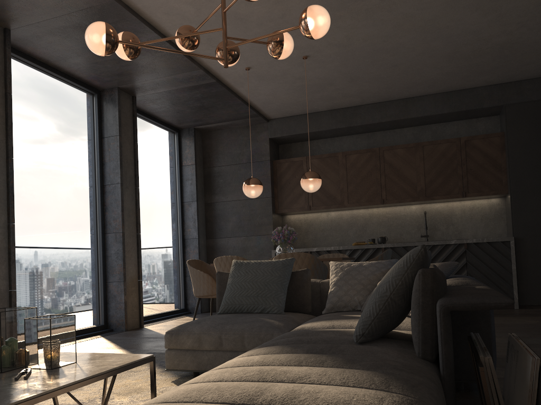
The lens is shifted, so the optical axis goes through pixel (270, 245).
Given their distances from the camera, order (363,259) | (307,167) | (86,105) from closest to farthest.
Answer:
(86,105) → (363,259) → (307,167)

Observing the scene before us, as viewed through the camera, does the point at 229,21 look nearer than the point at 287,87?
Yes

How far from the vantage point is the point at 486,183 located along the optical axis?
21.3 feet

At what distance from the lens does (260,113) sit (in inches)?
281

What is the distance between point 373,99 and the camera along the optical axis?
6.76 metres

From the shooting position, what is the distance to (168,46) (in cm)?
476

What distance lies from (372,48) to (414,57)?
607mm

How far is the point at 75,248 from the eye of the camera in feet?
17.5

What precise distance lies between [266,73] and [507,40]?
2706mm

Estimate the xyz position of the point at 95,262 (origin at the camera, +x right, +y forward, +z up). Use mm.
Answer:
(-2113, 5645, -214)

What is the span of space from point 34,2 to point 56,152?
1.66 meters

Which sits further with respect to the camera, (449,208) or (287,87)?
(449,208)

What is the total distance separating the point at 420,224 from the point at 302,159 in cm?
207

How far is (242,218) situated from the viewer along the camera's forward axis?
7587 mm

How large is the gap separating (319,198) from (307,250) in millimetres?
869

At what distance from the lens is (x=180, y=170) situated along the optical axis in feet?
24.9

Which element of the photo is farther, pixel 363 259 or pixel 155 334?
pixel 363 259

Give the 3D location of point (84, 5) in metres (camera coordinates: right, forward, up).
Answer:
(-1.58, 3.96, 2.04)

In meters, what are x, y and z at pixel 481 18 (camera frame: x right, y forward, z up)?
(2.07, 4.59, 2.23)

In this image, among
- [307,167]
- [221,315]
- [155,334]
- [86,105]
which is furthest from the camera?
[307,167]

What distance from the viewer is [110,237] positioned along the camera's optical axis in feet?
18.8

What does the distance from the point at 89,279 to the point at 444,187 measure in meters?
4.94

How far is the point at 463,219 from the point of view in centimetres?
692
